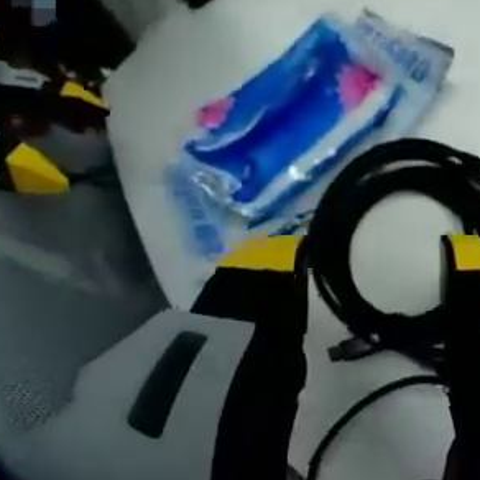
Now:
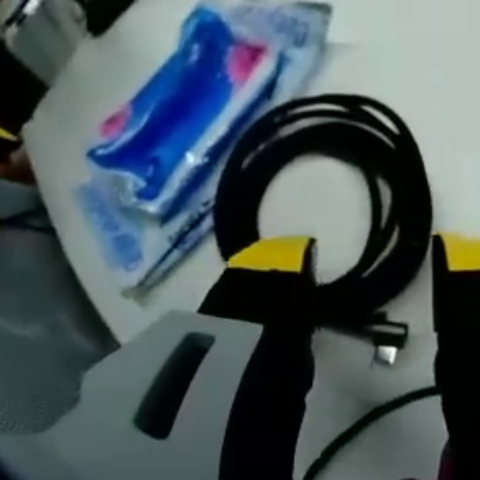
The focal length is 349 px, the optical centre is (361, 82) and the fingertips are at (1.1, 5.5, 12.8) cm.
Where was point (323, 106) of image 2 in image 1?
[433, 149]
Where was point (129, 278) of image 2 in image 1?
[206, 267]
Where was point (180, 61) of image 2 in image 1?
[294, 73]
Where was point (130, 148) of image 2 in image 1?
[231, 150]
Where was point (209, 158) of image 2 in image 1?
[312, 176]
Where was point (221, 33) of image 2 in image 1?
[339, 53]
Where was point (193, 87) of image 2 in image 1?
[301, 99]
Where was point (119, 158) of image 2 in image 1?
[219, 158]
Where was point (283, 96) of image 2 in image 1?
[395, 130]
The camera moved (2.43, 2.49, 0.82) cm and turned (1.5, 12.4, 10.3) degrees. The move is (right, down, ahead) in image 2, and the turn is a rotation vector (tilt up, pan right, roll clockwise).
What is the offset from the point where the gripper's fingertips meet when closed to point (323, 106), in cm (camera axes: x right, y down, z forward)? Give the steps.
In image 1: (433, 149)
Lens distortion: small
With the camera's turn undone = (433, 149) rotated by (-1.5, -12.4, -10.3) degrees = (368, 150)
Shift in x = 368 - 323 = 45 px
Pixels from centre = 368 - 361 = 7 px
Depth = (focal length * move right - pixels from centre * move ahead) / shift = (349 * 2.43 - 7 * 0.82) / 45 = (848.07 - 5.74) / 45 = 842.33 / 45 = 18.7 cm
Right of the camera = (x - centre x) * depth / focal length = (323 - 361) * 18.7 / 349 = -2.0 cm
Down from the camera = (y - centre y) * depth / focal length = (106 - 82) * 18.7 / 349 = 1.3 cm
From the fingertips = (right, down, depth) - fingertips = (-2.0, 1.3, 18.7) - (1.1, 5.5, 12.8) = (-3.1, -4.2, 5.9) cm
If I closed now, would that point be between the fingertips? no
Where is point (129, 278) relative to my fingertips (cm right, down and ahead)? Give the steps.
In image 1: (206, 267)
Lens distortion: too large to triangulate
Depth ≈ 14.0 cm
Right of the camera ≈ -13.1 cm
Down from the camera ≈ 11.1 cm
From the fingertips = (right, down, depth) - fingertips = (-13.1, 11.1, 14.0) - (1.1, 5.5, 12.8) = (-14.2, 5.6, 1.2) cm
If I closed now, would that point be between the fingertips? no
